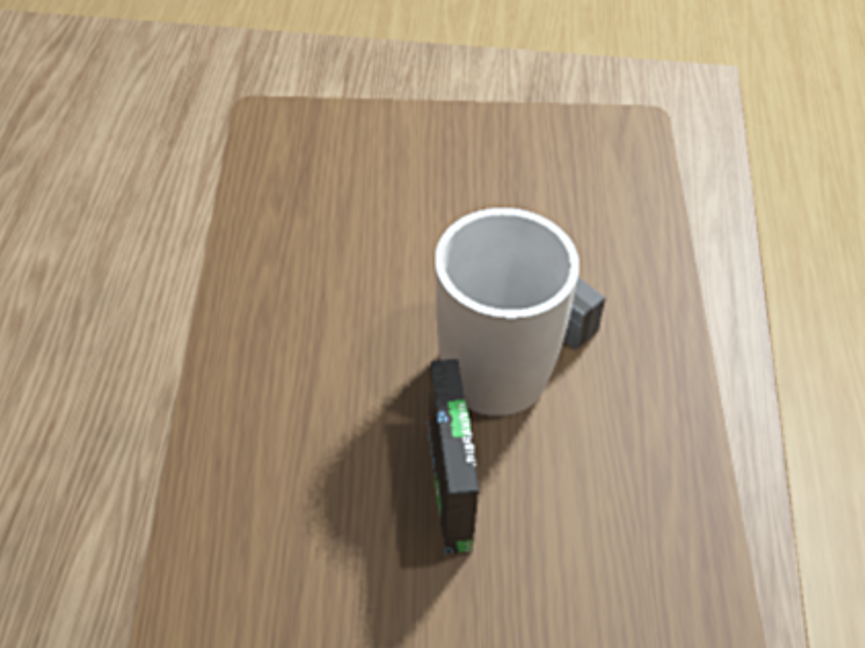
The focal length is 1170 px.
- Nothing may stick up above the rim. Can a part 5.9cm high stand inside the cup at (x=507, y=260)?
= Yep
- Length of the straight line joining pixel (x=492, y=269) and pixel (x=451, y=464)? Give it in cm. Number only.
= 14.3
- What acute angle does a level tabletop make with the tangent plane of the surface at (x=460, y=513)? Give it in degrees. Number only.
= 90
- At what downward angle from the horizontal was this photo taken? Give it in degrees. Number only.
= 52
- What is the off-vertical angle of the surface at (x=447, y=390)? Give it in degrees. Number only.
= 89
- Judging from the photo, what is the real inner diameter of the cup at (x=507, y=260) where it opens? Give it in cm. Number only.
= 7.1
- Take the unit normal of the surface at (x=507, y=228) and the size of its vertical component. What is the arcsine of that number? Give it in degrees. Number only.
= 0
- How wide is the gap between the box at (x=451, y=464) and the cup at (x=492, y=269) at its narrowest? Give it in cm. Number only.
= 0.7
